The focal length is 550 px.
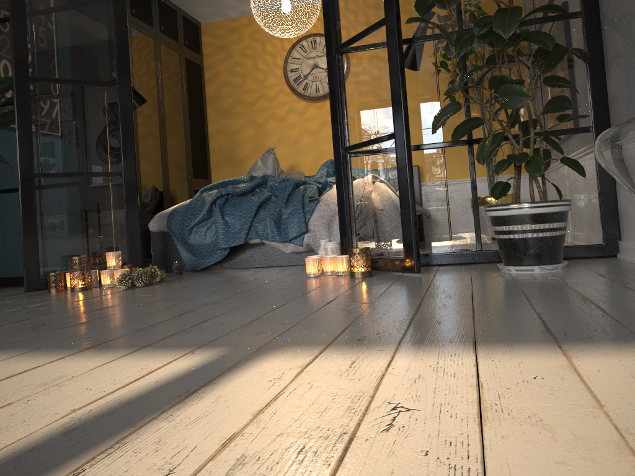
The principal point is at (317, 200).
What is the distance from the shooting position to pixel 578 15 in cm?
274

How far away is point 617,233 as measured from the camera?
267 centimetres

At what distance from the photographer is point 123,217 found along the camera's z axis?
3334 mm

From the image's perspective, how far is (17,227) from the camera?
11.9ft

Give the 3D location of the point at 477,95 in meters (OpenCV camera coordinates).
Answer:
(0.83, -0.55, 2.87)

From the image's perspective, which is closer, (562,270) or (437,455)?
(437,455)

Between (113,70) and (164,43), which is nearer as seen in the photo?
(113,70)

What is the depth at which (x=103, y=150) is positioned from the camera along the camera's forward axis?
330 cm

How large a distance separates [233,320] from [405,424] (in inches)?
39.3

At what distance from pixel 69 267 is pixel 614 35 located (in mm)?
2947

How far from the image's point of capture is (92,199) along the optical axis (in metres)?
3.25

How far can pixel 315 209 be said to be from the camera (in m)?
3.49

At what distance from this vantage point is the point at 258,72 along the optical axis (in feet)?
19.8

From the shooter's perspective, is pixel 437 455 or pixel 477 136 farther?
pixel 477 136

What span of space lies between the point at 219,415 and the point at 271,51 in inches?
219

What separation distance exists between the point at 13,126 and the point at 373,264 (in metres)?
2.59

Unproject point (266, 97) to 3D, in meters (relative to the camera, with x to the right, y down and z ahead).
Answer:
(-0.56, -1.13, 6.01)

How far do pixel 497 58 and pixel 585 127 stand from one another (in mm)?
645

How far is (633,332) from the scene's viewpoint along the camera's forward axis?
44.9 inches

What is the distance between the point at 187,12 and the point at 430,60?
13.8 ft

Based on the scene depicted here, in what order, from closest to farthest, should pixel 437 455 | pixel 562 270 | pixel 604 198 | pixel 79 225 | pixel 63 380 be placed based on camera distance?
pixel 437 455
pixel 63 380
pixel 562 270
pixel 604 198
pixel 79 225

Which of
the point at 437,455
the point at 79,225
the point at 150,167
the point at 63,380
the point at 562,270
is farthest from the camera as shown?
the point at 150,167

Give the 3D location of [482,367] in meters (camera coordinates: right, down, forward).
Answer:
(0.29, 0.29, 0.96)
